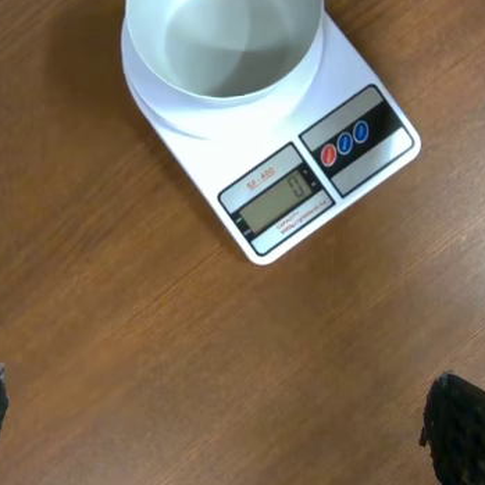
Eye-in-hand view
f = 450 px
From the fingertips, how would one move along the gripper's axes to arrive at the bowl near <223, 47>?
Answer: Go 0.0 inches right, 2.0 inches up and 10.5 inches forward.
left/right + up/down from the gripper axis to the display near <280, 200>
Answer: Aligning the claw with the display near <280, 200> in the gripper's frame takes 1.6 inches right and 1.9 inches down.
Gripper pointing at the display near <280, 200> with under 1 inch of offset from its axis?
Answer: no
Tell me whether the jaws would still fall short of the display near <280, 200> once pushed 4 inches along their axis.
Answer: yes
